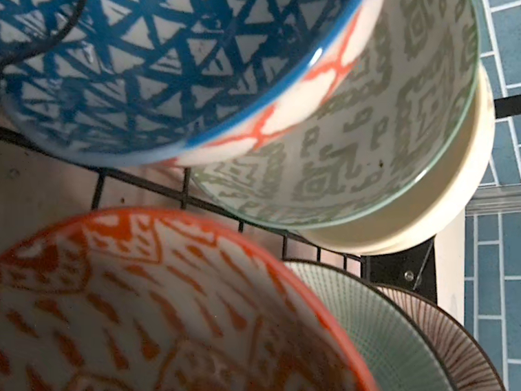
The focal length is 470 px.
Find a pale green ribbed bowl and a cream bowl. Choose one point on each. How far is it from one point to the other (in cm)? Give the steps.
Pale green ribbed bowl: at (391, 350), depth ≈ 14.8 cm
Cream bowl: at (449, 199), depth ≈ 18.3 cm
Difference in the image plane ≈ 5.2 cm
Depth difference = 18.3 − 14.8 = 3.5 cm
Total distance = √(difference in the image plane² + depth difference²) = √(5.2² + 3.5²) = 6.3 cm
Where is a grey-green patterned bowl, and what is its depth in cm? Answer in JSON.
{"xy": [398, 85], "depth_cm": 19.3}
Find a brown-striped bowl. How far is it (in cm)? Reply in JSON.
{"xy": [488, 385], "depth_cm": 18.5}
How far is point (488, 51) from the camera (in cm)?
61.2
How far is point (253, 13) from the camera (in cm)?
15.4
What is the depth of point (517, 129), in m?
0.707
